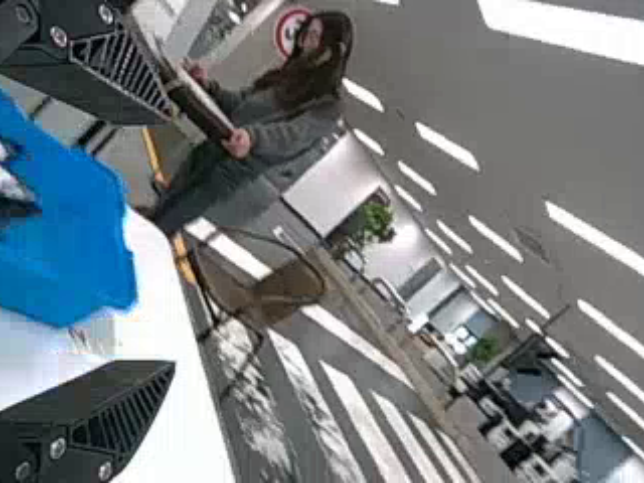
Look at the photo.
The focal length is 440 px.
**Given the spot at pixel x=568, y=186 and the spot at pixel x=568, y=232, return the one farther from the camera.**
spot at pixel x=568, y=232

**Tell which is farther away: the spot at pixel x=379, y=421 or the spot at pixel x=258, y=365.**
spot at pixel x=379, y=421

**The spot at pixel x=389, y=202 or the spot at pixel x=314, y=137, farther from camera?**
spot at pixel x=389, y=202

**What's the camera's distance to the spot at pixel x=622, y=37, in metres? Leave out the unit.**
2.15

**Measure the spot at pixel x=389, y=202 to the spot at pixel x=258, y=365, straight line. Use metres. Leave out the unit.**
4.72

**How far are the spot at pixel x=568, y=232 and the spot at pixel x=379, y=421 from each other, in metres? Leave out the unit.**
2.69

